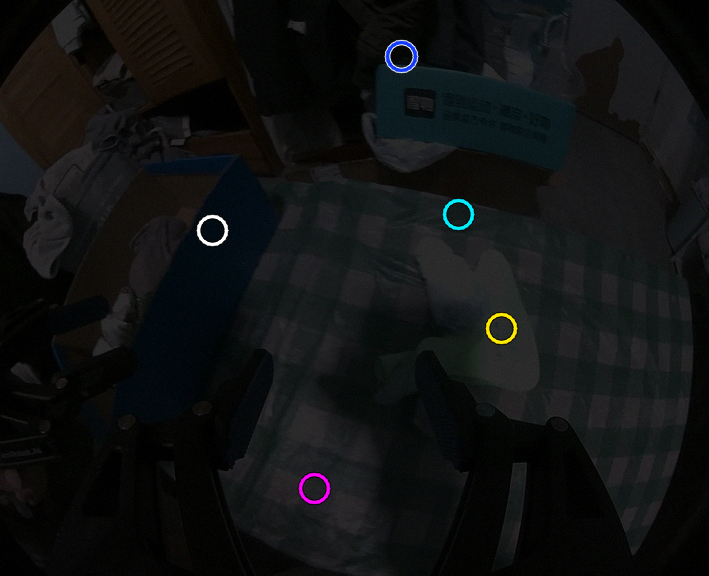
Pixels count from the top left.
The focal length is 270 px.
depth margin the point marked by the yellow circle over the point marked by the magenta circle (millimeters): 34
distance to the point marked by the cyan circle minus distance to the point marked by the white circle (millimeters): 42
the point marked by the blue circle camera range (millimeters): 317
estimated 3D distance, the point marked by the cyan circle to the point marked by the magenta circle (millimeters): 309
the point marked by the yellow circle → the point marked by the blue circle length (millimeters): 426
